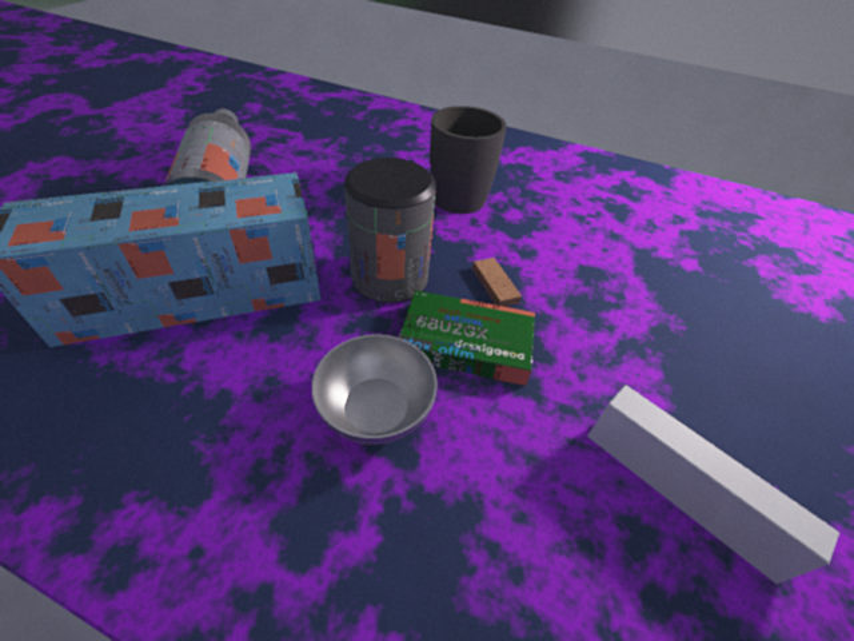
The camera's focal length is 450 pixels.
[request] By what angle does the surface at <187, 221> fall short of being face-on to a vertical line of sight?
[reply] 0 degrees
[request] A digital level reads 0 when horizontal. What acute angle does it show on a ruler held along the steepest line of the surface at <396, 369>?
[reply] 44 degrees
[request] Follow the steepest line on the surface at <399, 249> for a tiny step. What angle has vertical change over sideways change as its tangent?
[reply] 90 degrees
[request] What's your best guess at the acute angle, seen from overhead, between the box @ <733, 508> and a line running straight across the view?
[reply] 46 degrees
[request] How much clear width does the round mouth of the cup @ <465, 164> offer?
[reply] 7.2 cm
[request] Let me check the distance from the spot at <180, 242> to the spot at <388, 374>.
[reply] 18.3 cm
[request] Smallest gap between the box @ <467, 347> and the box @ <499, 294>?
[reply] 1.7 cm
